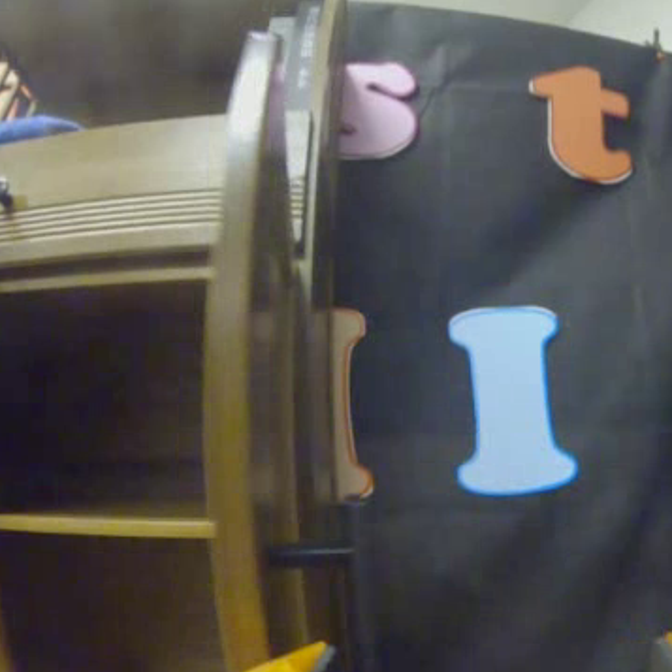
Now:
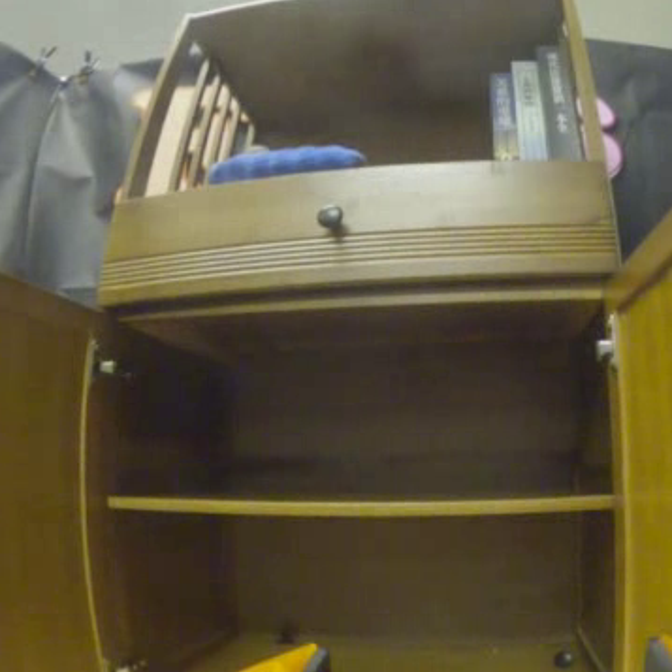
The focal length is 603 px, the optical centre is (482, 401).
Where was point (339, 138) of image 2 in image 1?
[119, 112]
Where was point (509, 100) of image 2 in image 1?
[254, 58]
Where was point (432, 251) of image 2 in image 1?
[90, 225]
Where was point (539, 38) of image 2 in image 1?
out of view
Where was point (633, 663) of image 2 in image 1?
out of view
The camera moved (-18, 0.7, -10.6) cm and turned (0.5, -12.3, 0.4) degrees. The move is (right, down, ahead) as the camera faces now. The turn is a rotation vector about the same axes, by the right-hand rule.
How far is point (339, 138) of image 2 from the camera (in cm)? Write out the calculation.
Same point in image 1: (119, 112)
Lens distortion: too large to triangulate
Estimated depth ≈ 104.5 cm
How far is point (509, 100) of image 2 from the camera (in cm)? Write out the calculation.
Same point in image 1: (254, 58)
Lens distortion: too large to triangulate
Estimated depth ≈ 73.8 cm
